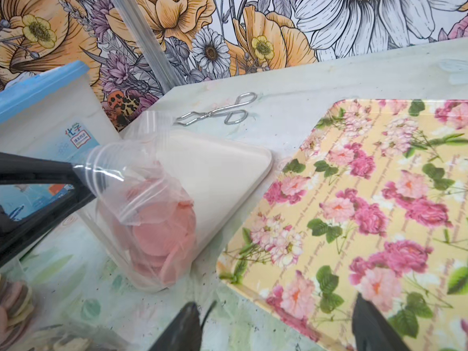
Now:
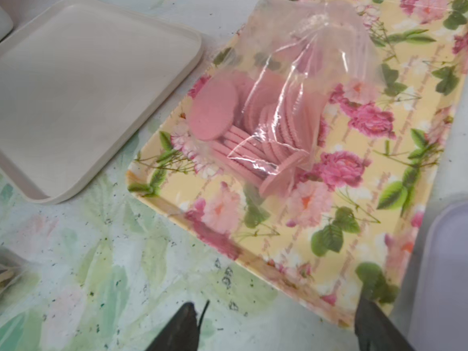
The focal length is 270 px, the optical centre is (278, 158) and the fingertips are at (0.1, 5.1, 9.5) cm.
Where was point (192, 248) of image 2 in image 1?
[273, 333]
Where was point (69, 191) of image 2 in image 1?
[169, 280]
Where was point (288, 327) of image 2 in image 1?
out of view
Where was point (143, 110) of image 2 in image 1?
[227, 211]
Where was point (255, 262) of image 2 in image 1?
[336, 346]
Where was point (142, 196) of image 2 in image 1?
[230, 283]
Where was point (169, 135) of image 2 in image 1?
[249, 231]
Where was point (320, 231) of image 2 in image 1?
[394, 316]
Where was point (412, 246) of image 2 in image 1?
out of view
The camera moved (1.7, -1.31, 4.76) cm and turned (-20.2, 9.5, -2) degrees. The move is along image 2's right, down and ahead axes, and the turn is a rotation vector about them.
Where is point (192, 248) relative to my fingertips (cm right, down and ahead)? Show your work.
In image 1: (273, 333)
Lens distortion: small
Without the rotation = (273, 333) rotated by (20.2, -9.5, 2) degrees = (227, 220)
Disparity in x = 227 − 192 = 35 px
Pixels from centre = 227 − 278 = -51 px
Depth = (focal length × move right − pixels from centre × move ahead) ÷ disparity = (270 × 1.7 − (-51) × 4.76) ÷ 35 = (459 − (-242.76)) ÷ 35 = 701.76 ÷ 35 = 20.1 cm
Right of the camera ≈ -6.4 cm
Down from the camera ≈ 6.2 cm
From the fingertips = (right, down, depth) − fingertips = (-6.4, 6.2, 20.1) − (0.1, 5.1, 9.5) = (-6.5, 1.1, 10.6) cm
Would the fingertips close on that exact spot? no
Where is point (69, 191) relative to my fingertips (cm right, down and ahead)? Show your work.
In image 1: (169, 280)
Lens distortion: small
Without the rotation = (169, 280) rotated by (20.2, -9.5, 2) degrees = (123, 178)
Disparity in x = 123 − 69 = 54 px
Pixels from centre = 123 − 278 = -155 px
Depth = (focal length × move right − pixels from centre × move ahead) ÷ disparity = (270 × 1.7 − (-155) × 4.76) ÷ 54 = (459 − (-737.8)) ÷ 54 = 1196.8 ÷ 54 = 22.2 cm
Right of the camera ≈ -17.2 cm
Down from the camera ≈ 2.5 cm
From the fingertips = (right, down, depth) − fingertips = (-17.2, 2.5, 22.2) − (0.1, 5.1, 9.5) = (-17.3, -2.6, 12.7) cm
Would the fingertips close on that exact spot? no
